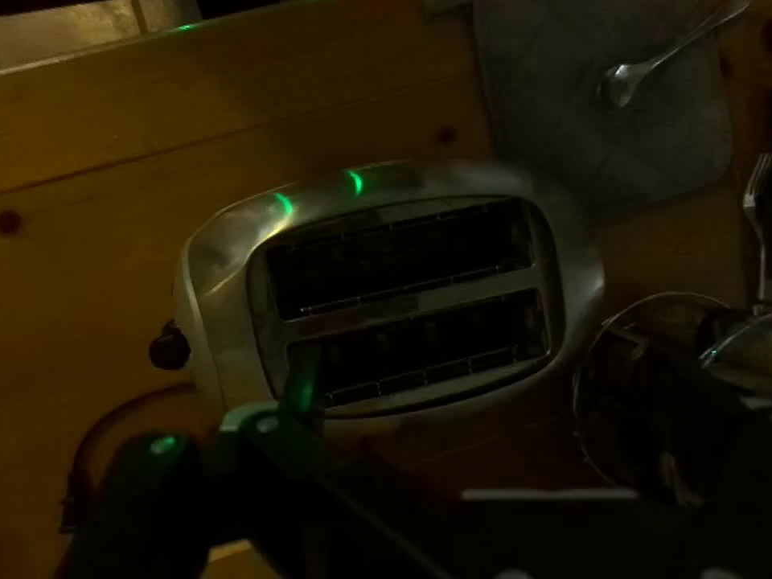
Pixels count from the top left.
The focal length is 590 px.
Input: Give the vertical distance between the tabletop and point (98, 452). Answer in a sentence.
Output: Measured up from the tabletop, point (98, 452) is at 0.0 cm.
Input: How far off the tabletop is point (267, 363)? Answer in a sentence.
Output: Relative to the tabletop, the height of point (267, 363) is 17.8 cm.
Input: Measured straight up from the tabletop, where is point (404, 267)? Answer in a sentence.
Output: Relative to the tabletop, the height of point (404, 267) is 16.3 cm.
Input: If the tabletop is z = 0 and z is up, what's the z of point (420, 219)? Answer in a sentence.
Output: Relative to the tabletop, the height of point (420, 219) is 16.7 cm.
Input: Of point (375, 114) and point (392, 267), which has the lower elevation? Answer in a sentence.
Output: The one that's lower is point (375, 114).
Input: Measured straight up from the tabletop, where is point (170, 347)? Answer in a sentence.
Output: Measured up from the tabletop, point (170, 347) is at 15.8 cm.
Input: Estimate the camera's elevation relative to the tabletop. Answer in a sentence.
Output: The lens's height over the tabletop is 47.7 cm.
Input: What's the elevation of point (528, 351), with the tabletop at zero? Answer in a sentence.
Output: Point (528, 351) is 17.0 cm above the tabletop.
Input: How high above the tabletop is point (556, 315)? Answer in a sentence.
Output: Point (556, 315) is 17.4 cm above the tabletop.
